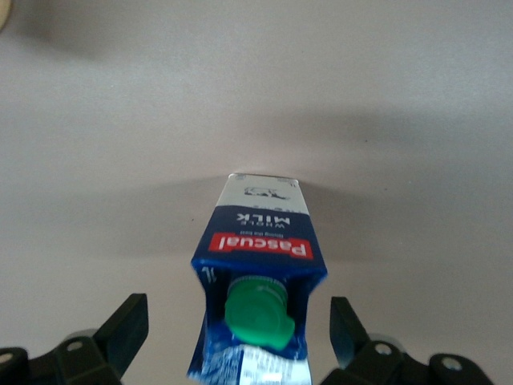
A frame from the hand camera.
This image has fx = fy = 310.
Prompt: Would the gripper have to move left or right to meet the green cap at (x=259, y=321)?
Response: right

